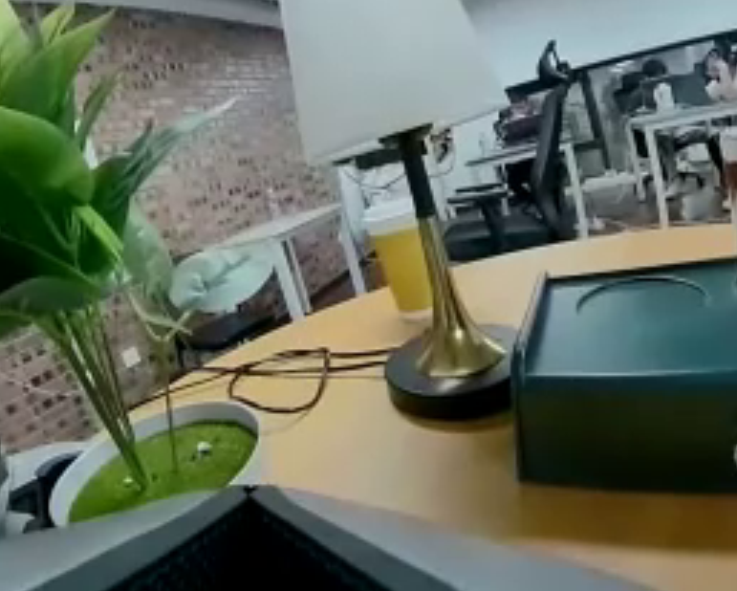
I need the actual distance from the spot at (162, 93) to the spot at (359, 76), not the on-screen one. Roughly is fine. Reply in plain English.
About 260 cm, straight-line.
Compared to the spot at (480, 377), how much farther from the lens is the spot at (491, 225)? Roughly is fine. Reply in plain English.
The gap is 140 cm.
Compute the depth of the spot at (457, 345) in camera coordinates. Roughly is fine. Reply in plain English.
I'd estimate 35 cm.
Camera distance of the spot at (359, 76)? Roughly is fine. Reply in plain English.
Roughly 26 cm from the viewpoint.
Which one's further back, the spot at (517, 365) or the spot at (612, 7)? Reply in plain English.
Looks like the spot at (612, 7).
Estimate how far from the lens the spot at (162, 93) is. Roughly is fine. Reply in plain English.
The depth is 228 cm.
